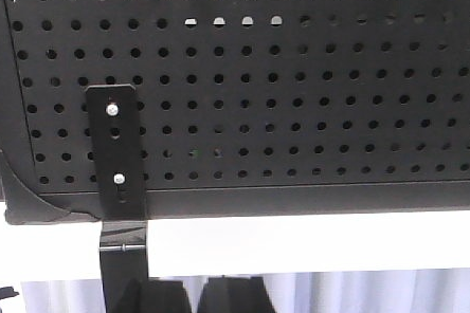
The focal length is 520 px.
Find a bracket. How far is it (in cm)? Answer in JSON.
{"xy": [111, 104], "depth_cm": 31.6}
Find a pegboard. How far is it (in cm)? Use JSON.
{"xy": [283, 69], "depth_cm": 31.7}
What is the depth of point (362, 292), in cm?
128.5
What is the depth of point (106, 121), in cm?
32.0
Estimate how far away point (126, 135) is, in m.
0.33
